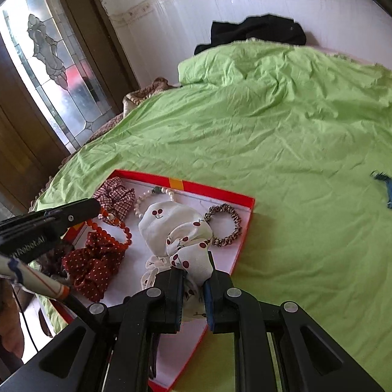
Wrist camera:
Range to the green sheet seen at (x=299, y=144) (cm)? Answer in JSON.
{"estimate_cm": 32}

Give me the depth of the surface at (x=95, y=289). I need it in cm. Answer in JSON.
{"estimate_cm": 18}

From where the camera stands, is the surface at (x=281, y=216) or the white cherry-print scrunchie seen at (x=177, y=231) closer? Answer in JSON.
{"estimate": "white cherry-print scrunchie seen at (x=177, y=231)"}

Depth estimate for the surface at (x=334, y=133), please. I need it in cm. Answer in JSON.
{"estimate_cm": 30}

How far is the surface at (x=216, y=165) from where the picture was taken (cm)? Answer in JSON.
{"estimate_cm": 33}

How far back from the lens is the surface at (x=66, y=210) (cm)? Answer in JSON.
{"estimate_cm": 13}

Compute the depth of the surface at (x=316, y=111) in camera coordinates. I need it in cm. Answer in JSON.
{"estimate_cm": 35}

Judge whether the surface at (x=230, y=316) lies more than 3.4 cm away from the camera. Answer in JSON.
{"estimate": true}

